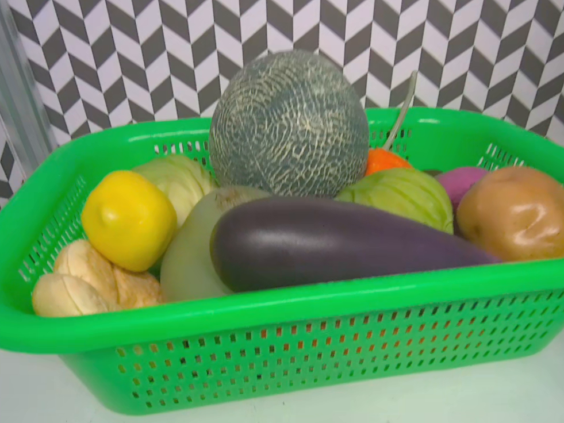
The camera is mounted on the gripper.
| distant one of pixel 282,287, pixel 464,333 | pixel 464,333 |
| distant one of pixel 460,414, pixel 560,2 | pixel 560,2 |
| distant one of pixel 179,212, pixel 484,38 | pixel 484,38 |
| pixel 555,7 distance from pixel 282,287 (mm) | 389 |
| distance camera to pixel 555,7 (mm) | 394 |
